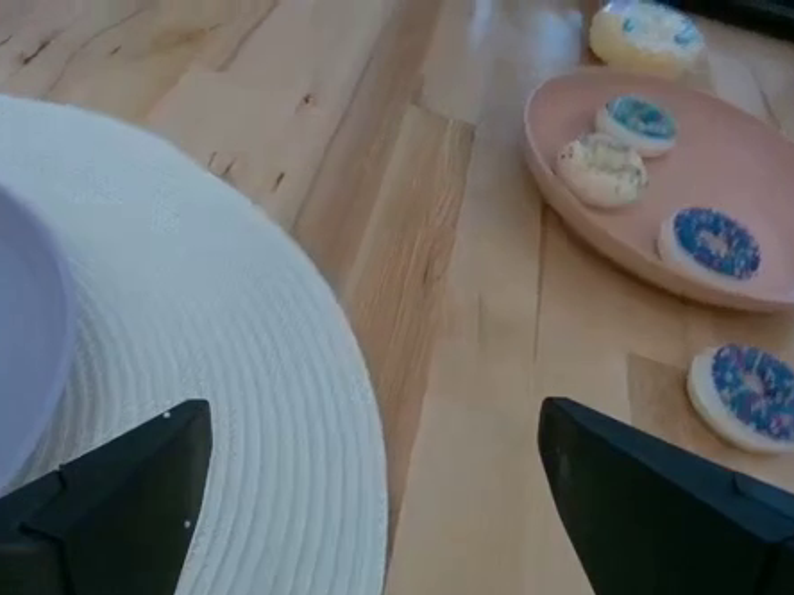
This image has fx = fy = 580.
Moving the blue sprinkled donut seen at (714,240) away from the photo's centre by pulling: which side is the puller on, right or left?
Right.
Scanning the photo from its left edge to its right, does the centre come before or after the pink plate seen at (735,168)?
Before.
If the gripper moved a little to the right in this view, would it get closer to the blue sprinkled donut seen at (714,240)?
Yes.
